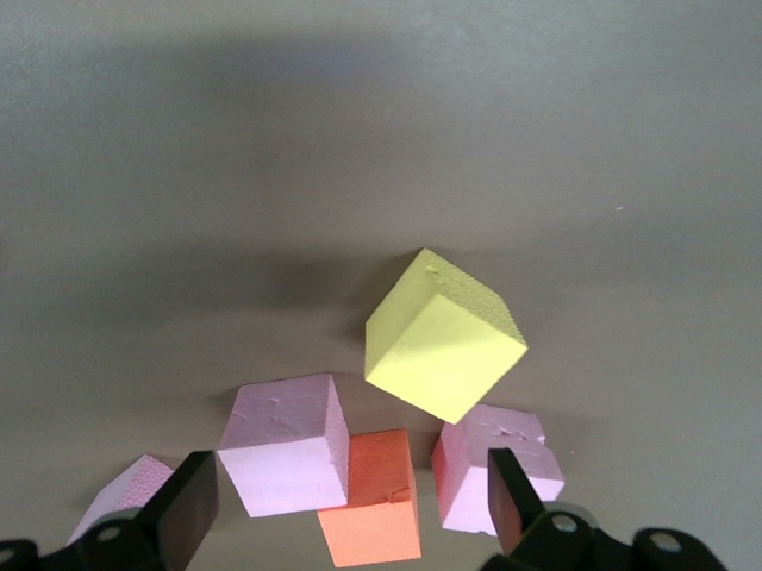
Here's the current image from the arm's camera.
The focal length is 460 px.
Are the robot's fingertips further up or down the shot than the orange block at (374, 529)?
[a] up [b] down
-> a
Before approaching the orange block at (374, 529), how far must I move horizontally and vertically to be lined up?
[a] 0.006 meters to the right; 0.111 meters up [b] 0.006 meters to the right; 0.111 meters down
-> b
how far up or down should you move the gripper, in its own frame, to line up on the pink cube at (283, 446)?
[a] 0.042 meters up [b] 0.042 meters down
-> b
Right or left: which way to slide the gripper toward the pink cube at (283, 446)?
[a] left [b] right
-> a
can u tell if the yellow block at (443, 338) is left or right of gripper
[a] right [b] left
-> a
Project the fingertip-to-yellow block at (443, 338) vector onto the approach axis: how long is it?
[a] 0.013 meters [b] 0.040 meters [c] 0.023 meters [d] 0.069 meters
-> d
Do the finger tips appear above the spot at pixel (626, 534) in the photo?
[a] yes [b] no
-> a
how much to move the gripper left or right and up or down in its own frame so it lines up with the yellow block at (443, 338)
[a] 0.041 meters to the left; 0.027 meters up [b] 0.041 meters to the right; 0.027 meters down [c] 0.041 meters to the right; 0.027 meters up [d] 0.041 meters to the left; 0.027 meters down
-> c
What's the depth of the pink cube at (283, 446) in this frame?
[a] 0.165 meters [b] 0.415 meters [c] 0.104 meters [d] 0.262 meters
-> d
